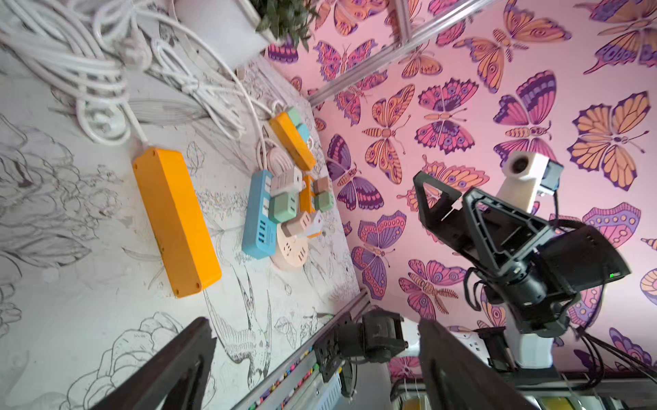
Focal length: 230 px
Question: How broad is the green plug at (284, 207)? (in mm)
Answer: 53 millimetres

Question: Would you say the orange strip at (175, 219) or the pale plug at (286, 181) is farther from the camera?
Answer: the pale plug

Question: Identify the one closer to the camera: the blue strip at (257, 228) or the round socket at (293, 250).
Answer: the blue strip

